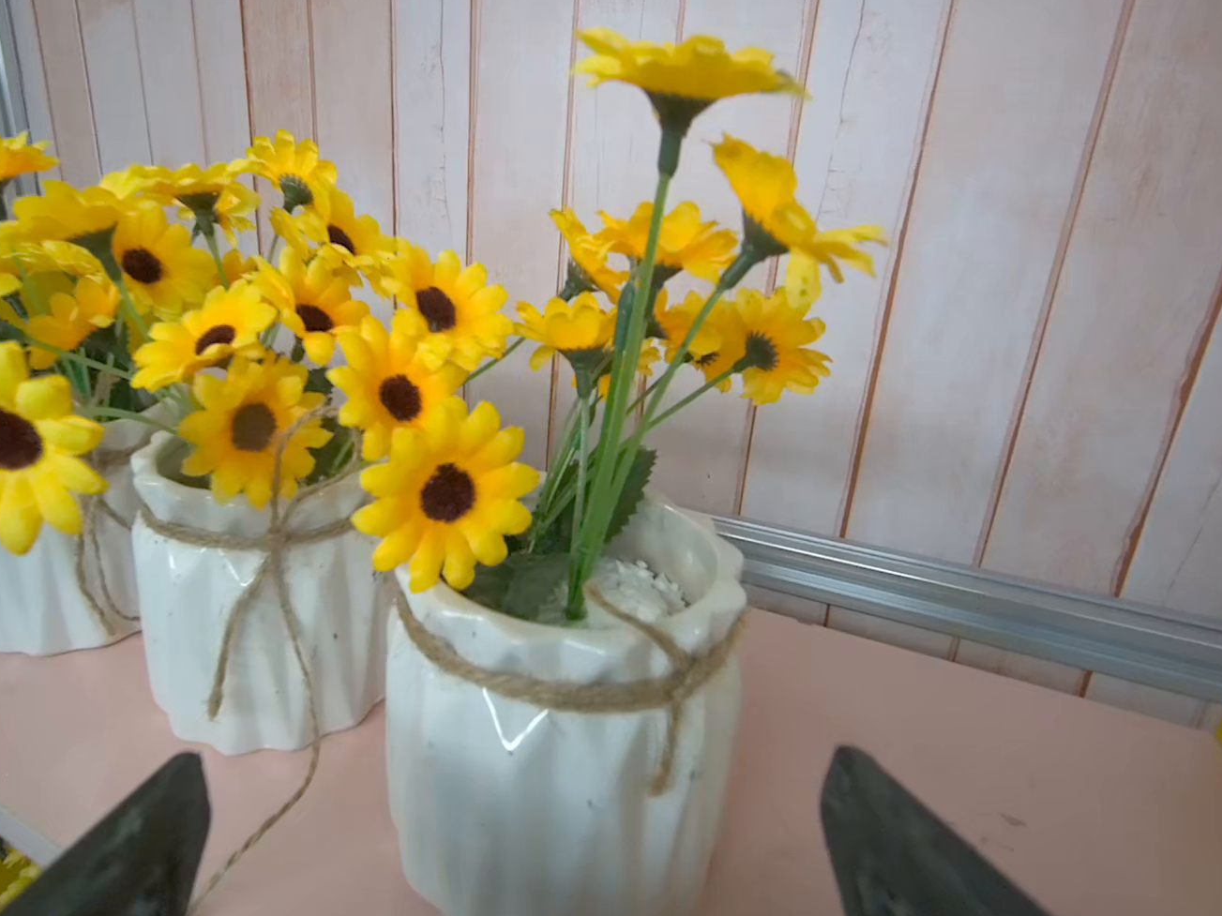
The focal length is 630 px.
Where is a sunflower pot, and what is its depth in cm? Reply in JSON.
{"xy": [552, 809], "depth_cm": 12.7}
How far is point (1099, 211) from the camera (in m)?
0.326
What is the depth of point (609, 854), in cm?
12.9
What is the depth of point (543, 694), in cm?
12.1
